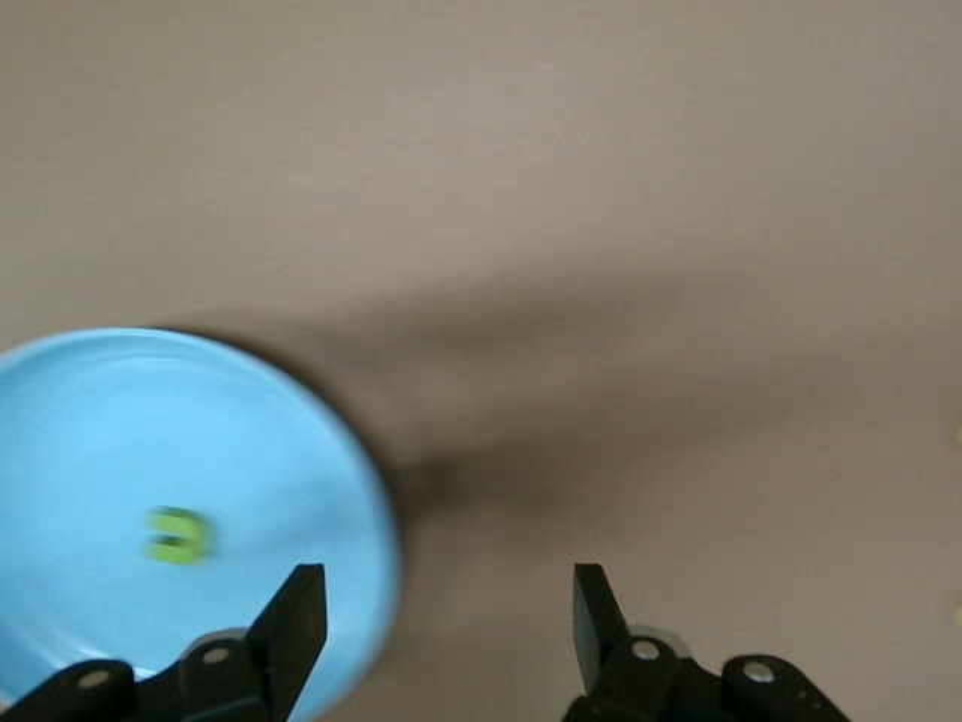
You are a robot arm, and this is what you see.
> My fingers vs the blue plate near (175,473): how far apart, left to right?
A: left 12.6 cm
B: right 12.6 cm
A
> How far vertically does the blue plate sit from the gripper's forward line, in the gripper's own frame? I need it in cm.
Up 0.8 cm.
